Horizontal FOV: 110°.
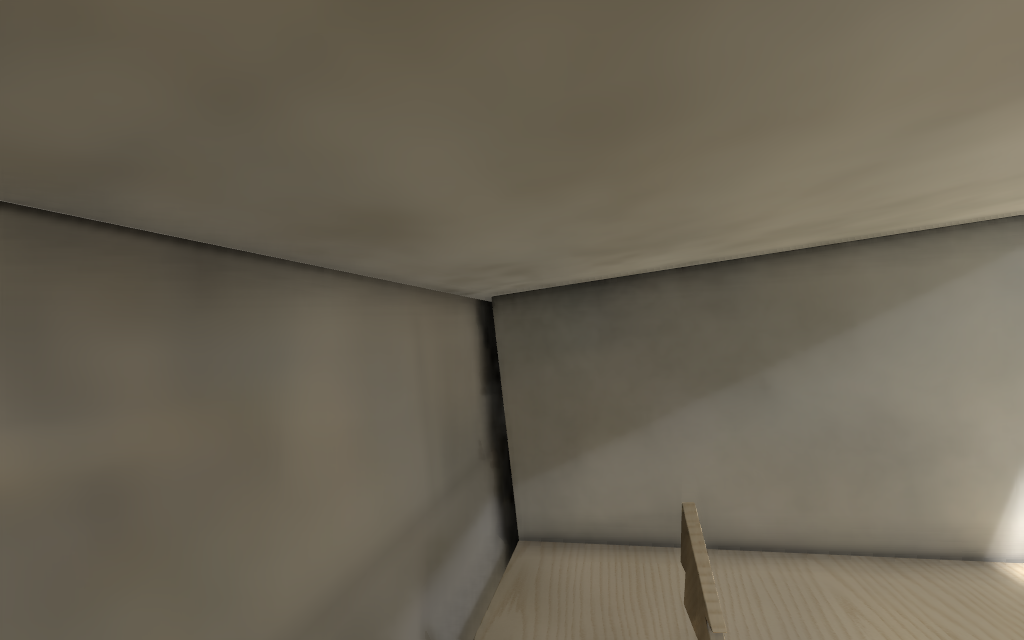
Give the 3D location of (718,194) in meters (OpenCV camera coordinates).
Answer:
(0.120, -0.073, 0.209)

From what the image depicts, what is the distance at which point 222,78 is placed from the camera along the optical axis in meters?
0.086

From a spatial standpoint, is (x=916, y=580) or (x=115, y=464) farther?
(x=916, y=580)

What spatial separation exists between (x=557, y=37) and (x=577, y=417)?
0.480m

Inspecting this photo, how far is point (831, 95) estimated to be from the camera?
0.402 ft

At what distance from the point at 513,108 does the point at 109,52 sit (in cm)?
9.2

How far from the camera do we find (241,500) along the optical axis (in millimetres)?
197

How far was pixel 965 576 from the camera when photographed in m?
0.369

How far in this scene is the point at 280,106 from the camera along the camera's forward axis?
97 millimetres

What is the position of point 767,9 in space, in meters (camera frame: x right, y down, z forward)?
(0.060, -0.073, 0.084)

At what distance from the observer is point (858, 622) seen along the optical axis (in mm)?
330

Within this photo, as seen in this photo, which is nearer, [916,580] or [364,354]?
[364,354]

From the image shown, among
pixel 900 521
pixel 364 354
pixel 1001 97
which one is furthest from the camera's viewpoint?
pixel 900 521

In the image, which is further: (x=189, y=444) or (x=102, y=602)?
(x=189, y=444)

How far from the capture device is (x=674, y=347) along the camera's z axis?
0.478 meters

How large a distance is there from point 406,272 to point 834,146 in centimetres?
28.8

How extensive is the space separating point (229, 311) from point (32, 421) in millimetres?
85

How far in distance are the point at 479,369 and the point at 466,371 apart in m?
0.049

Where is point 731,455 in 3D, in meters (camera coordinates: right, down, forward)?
(0.279, 0.172, 0.456)

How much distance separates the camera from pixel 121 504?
5.96 inches

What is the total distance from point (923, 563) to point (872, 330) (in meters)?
0.257

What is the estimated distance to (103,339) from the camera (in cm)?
15.3

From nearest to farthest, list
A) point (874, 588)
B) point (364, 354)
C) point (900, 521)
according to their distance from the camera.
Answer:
point (364, 354), point (874, 588), point (900, 521)
